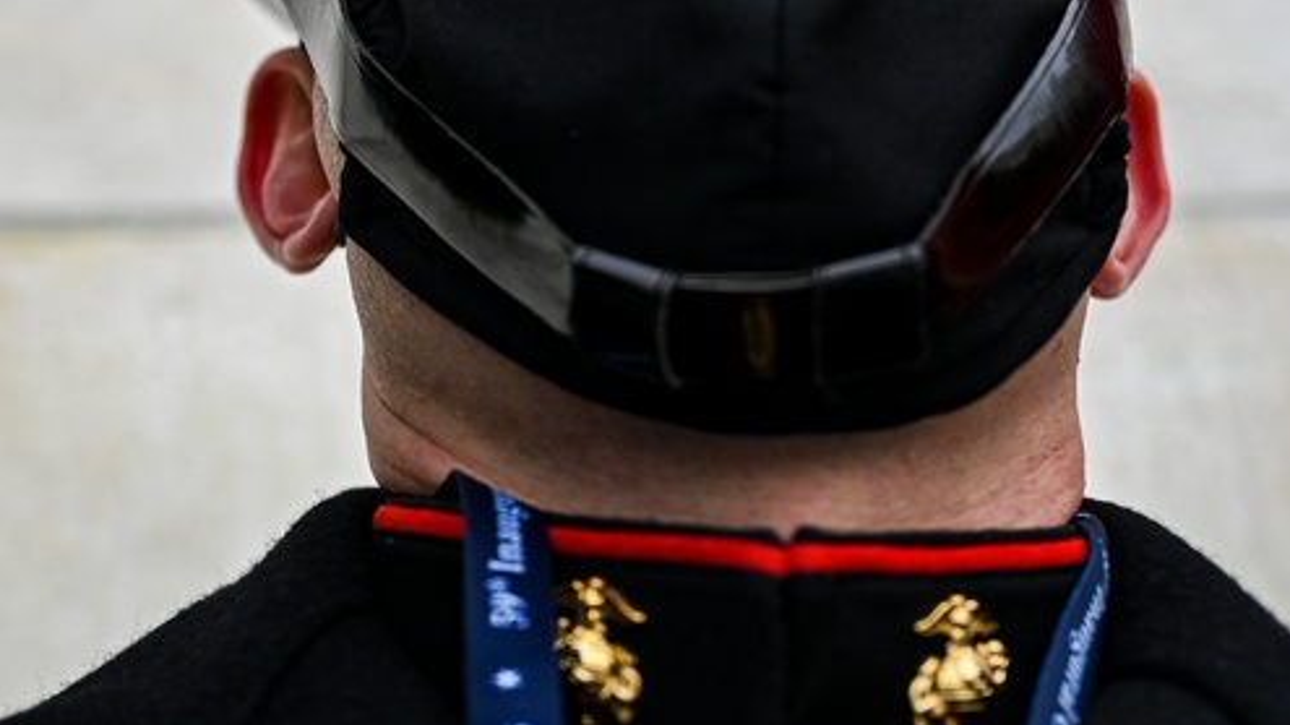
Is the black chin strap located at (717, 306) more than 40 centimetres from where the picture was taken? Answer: yes
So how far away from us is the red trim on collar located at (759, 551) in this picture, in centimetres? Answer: approximately 81.7 centimetres
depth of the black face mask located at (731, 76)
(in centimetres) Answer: approximately 80.9 centimetres
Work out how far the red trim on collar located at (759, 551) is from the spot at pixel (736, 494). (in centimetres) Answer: approximately 2.3 centimetres
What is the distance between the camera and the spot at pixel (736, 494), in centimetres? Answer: approximately 83.8 centimetres
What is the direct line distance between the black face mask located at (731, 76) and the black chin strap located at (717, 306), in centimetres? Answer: approximately 4.4 centimetres
